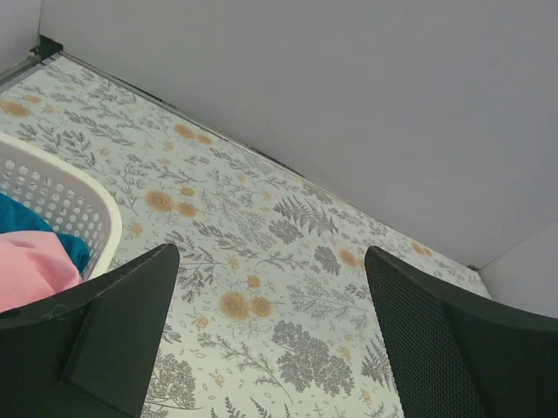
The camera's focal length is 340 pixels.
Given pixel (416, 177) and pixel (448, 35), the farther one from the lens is pixel (416, 177).
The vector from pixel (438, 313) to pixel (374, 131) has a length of 69.2 centimetres.
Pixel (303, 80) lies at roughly 66.0 centimetres from the camera.
